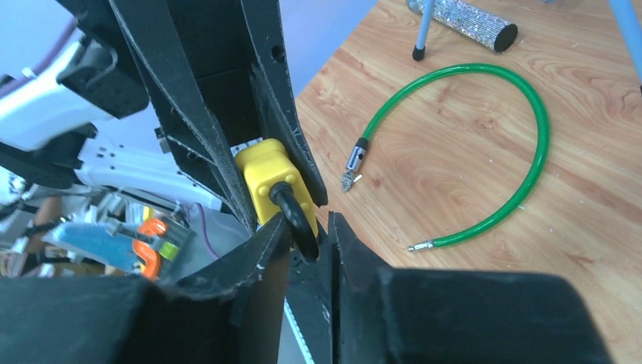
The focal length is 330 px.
Which direction, left or right, must x grow across the image so that the glittery microphone @ <489, 29> gets a larger x than the yellow lock @ <263, 163>? -> right
If a depth image from this camera shows near things brighter, would the glittery microphone @ <489, 29> appear darker than the yellow lock @ <263, 163>? -> yes
Which way, right or left in the camera's view, would the yellow lock @ <263, 163> move if kicked on the side turned toward the glittery microphone @ <489, 29>? -> left
Applying a synthetic depth-of-field filter focused right near the lens, which would lose less detail, the glittery microphone @ <489, 29> or the yellow lock @ <263, 163>? -> the yellow lock
